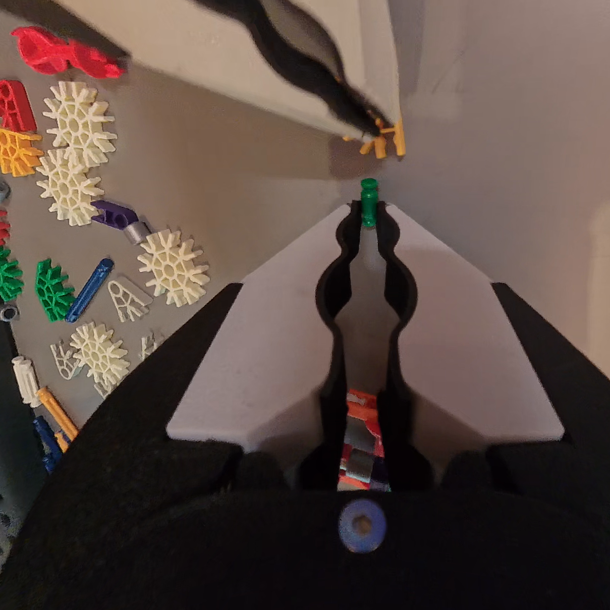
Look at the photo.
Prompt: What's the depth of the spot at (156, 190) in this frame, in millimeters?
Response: approx. 197 millimetres

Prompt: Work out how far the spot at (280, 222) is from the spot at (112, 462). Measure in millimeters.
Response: approx. 122 millimetres

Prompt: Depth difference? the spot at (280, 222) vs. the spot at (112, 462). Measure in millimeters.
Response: approx. 105 millimetres

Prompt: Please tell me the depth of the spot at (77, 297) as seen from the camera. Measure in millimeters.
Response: approx. 249 millimetres

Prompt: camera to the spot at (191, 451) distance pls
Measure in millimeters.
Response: approx. 68 millimetres

